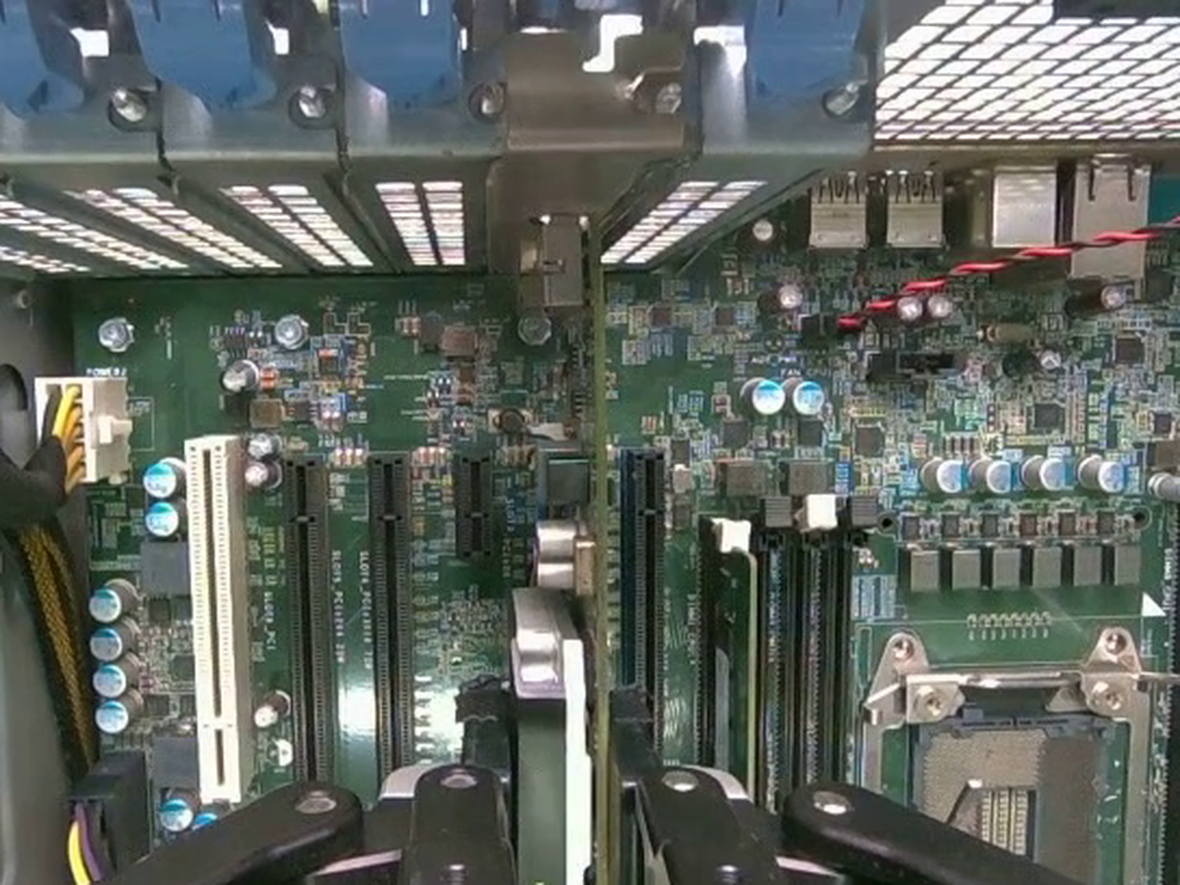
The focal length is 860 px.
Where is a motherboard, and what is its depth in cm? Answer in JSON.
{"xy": [894, 532], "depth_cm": 21.2}
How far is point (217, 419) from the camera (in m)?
0.20
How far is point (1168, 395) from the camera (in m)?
0.21
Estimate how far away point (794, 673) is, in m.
0.21
